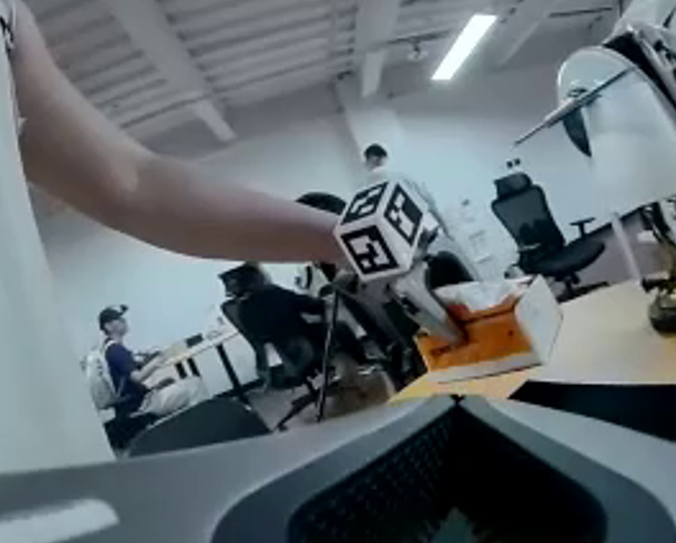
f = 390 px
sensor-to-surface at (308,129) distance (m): 4.17
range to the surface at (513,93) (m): 3.97
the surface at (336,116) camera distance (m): 4.16
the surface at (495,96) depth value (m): 3.99
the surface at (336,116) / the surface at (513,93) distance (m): 2.15
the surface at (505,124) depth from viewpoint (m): 3.97
